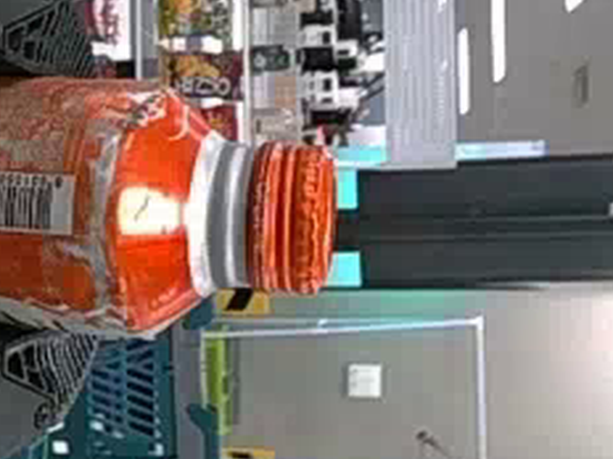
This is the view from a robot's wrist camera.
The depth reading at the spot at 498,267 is 1.5 meters.
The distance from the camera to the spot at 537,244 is 1.5 meters.
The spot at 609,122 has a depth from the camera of 3.6 meters.
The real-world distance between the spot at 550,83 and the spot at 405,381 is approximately 3.2 meters.
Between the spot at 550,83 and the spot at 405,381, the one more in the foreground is the spot at 405,381.
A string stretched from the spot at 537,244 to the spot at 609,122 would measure 2.6 meters.
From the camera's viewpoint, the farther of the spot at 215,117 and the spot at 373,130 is the spot at 373,130.
